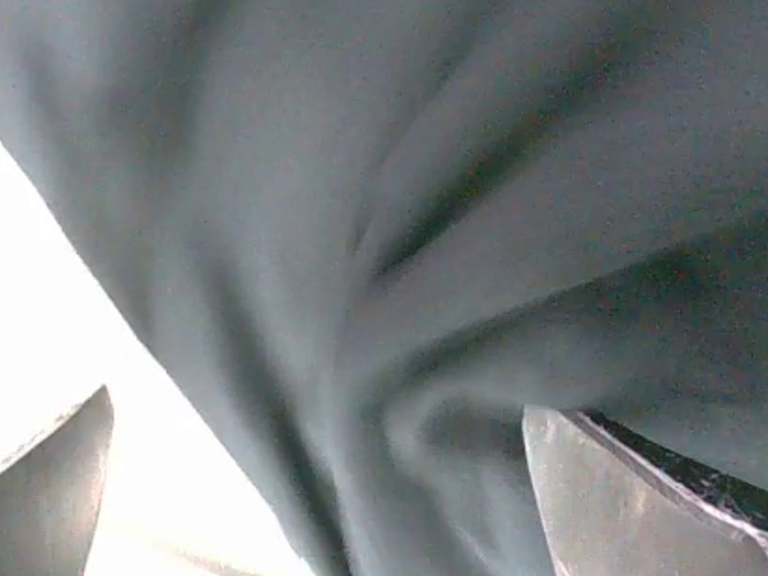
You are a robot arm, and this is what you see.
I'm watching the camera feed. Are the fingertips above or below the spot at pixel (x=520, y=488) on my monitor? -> Above.
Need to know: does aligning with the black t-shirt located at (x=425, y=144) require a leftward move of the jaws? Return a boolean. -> False
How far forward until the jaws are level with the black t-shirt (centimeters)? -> 3.3cm.
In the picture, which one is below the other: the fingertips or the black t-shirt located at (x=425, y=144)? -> The fingertips.
